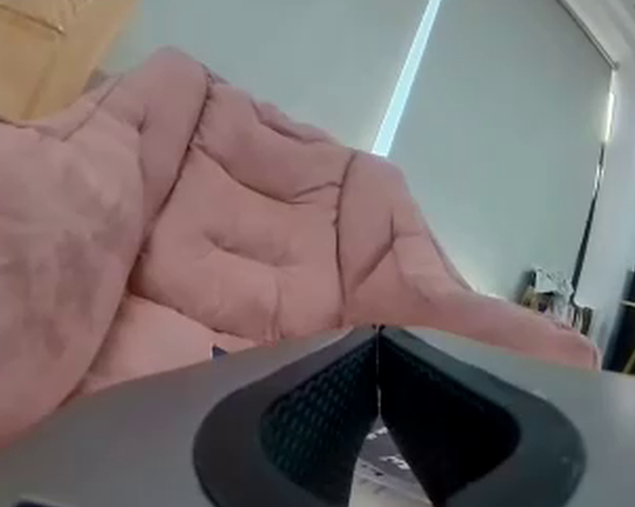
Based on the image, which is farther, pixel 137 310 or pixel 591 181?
pixel 591 181

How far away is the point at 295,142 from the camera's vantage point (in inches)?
25.99

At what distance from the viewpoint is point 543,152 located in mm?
1398

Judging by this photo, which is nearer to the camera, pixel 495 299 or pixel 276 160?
pixel 495 299

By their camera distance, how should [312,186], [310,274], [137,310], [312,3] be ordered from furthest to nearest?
[312,3] → [312,186] → [310,274] → [137,310]

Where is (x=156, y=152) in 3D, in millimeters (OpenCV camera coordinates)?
(-251, -143, 456)

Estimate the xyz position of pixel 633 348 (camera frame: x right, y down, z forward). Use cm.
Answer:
(203.1, 77.9, 152.4)

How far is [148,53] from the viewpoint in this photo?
2.726 ft

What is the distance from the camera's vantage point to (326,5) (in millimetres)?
933

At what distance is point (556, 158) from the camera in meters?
1.44

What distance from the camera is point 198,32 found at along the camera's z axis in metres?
0.85

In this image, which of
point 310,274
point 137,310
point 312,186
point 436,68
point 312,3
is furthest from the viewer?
point 436,68

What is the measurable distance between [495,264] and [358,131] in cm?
94.7

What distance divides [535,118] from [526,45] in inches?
16.89

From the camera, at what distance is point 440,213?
1.25 meters

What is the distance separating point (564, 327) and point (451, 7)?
4.742 feet

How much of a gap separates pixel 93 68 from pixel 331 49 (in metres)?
0.76

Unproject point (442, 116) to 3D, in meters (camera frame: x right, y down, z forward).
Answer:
(0.515, -0.560, 1.156)

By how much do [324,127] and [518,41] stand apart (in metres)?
1.24

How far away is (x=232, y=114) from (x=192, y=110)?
0.275ft

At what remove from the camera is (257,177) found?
619mm

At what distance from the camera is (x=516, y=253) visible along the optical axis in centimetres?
145.3

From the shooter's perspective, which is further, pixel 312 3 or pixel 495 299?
pixel 312 3
